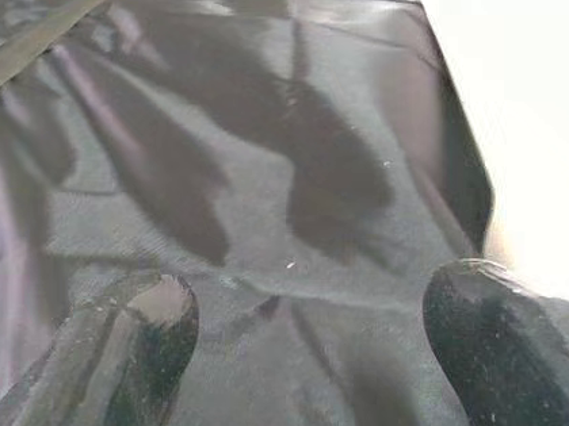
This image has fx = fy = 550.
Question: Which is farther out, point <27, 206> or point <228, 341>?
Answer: Point <27, 206> is deeper.

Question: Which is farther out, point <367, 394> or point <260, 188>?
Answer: Point <260, 188> is deeper.

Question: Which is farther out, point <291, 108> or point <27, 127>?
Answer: Point <291, 108> is deeper.

